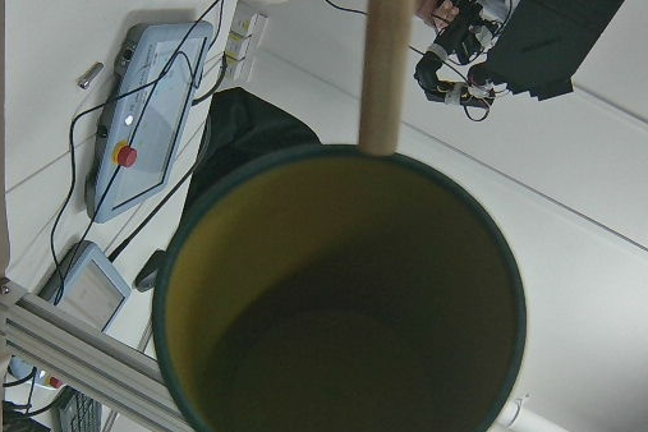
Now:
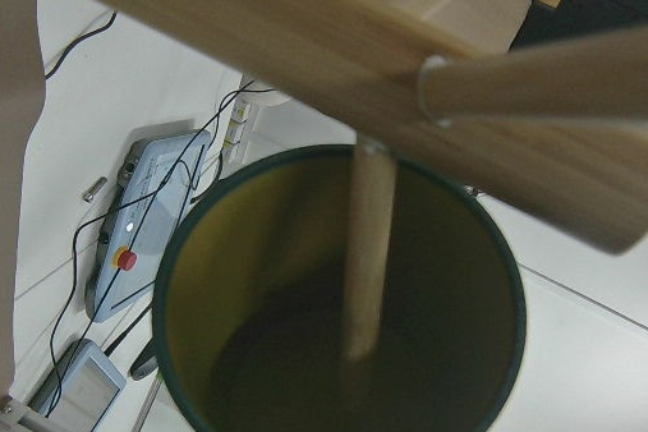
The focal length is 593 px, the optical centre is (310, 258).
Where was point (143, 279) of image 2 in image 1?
[145, 181]
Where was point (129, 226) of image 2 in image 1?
[128, 119]
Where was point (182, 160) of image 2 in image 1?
[182, 51]
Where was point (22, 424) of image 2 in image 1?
[20, 306]
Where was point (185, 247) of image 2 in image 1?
moved
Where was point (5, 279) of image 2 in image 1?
out of view
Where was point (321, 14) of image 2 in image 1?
out of view
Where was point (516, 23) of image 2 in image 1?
out of view
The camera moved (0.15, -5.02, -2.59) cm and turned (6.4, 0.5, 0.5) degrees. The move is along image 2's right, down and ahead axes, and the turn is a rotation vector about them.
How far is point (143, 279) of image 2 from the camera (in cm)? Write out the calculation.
In image 1: (145, 181)
Lens distortion: small
With the camera's turn undone = (145, 181) rotated by (-6.4, -0.5, -0.5) degrees = (140, 249)
Disparity in y = 249 − 279 = -30 px
Pixels from centre = 249 − 258 = -9 px
Depth = (focal length × move down − pixels from centre × move ahead) / disparity = (593 × (-5.02) − (-9) × (-2.59)) / (-30) = (-2976.86 − 23.31) / (-30) = -3000.17 / (-30) = 100.0 cm
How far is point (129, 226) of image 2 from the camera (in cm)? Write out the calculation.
In image 1: (128, 119)
Lens distortion: small
With the camera's turn undone = (128, 119) rotated by (-6.4, -0.5, -0.5) degrees = (125, 189)
Disparity in y = 189 − 226 = -37 px
Pixels from centre = 189 − 258 = -69 px
Depth = (focal length × move down − pixels from centre × move ahead) / disparity = (593 × (-5.02) − (-69) × (-2.59)) / (-37) = (-2976.86 − 178.71) / (-37) = -3155.57 / (-37) = 85.3 cm
